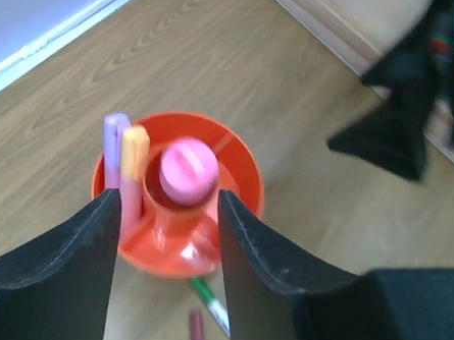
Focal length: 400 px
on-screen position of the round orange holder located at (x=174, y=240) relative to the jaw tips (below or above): below
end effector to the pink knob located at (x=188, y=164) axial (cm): 9.6
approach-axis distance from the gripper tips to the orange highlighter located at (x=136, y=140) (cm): 12.9
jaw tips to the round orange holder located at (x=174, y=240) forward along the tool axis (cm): 8.4
